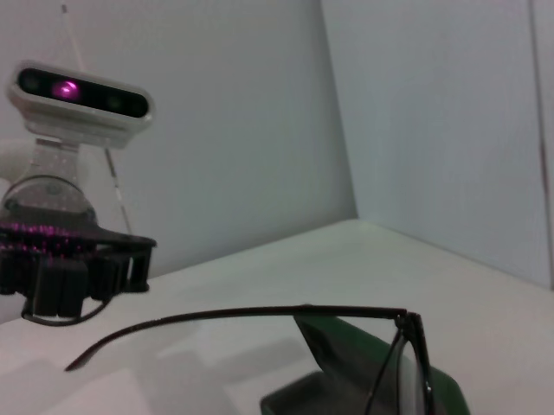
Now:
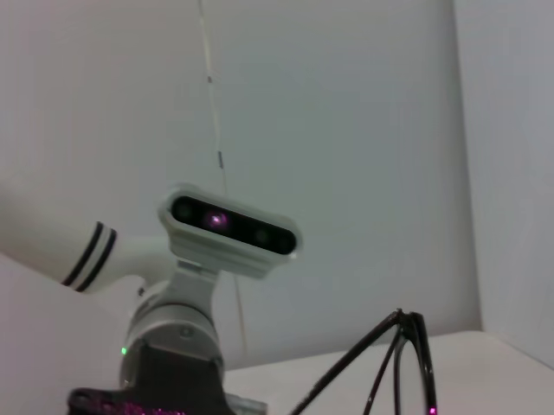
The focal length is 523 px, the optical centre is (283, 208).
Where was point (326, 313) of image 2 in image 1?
[216, 221]
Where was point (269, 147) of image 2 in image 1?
[135, 58]
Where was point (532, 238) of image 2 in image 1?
[390, 124]
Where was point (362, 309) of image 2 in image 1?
[249, 213]
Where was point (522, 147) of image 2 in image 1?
[375, 39]
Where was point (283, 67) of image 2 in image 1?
out of view
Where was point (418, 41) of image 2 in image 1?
out of view
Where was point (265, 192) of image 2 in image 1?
hidden
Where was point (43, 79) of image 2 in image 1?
out of view
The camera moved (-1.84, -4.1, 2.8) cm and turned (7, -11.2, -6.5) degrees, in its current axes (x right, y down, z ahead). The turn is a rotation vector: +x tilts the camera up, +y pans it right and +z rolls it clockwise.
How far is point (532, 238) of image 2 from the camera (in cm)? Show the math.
Match in image 1: (390, 124)
Lens distortion: small
Without the rotation = (390, 124) rotated by (-7, 11.2, 6.5) degrees = (506, 205)
Disparity in y = 205 - 238 = -33 px
Pixels from centre = 205 - 208 = -3 px
Depth = (focal length * move down - pixels from centre * move ahead) / disparity = (523 * (-4.1) - (-3) * 2.8) / (-33) = (-2144.3 - (-8.4)) / (-33) = -2135.9 / (-33) = 64.7 cm
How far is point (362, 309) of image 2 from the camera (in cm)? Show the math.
Match in image 1: (249, 213)
Lens distortion: small
Without the rotation = (249, 213) rotated by (-7, 11.2, 6.5) degrees = (348, 280)
Disparity in y = 280 - 309 = -29 px
Pixels from centre = 280 - 208 = 72 px
Depth = (focal length * move down - pixels from centre * move ahead) / disparity = (523 * (-4.1) - 72 * 2.8) / (-29) = (-2144.3 - 201.6) / (-29) = -2345.9 / (-29) = 80.9 cm
